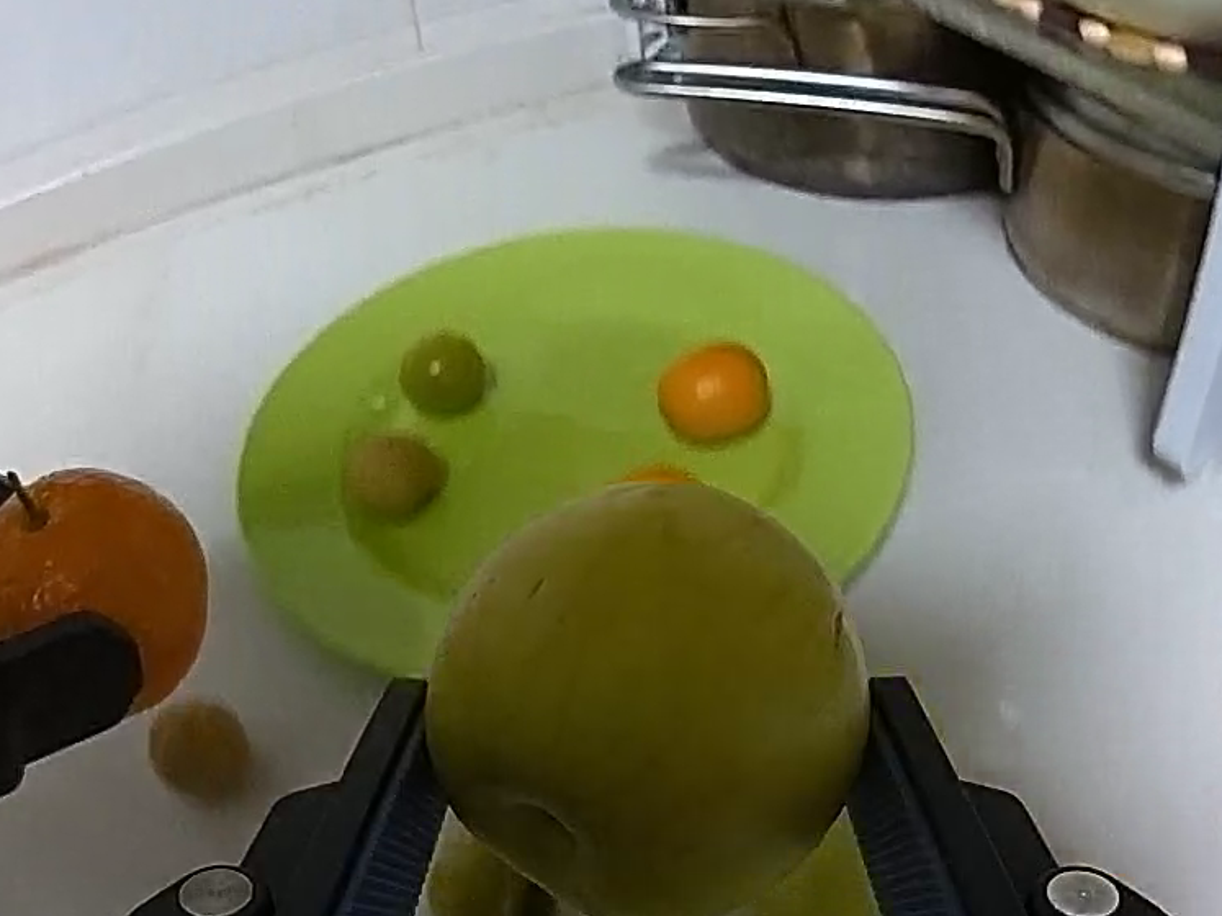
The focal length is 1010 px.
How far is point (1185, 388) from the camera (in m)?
0.271
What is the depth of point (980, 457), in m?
0.325
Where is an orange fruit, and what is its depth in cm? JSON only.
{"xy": [80, 540], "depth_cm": 13.0}
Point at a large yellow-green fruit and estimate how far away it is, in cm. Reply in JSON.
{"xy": [645, 717], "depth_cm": 9.4}
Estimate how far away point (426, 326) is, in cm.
38.4
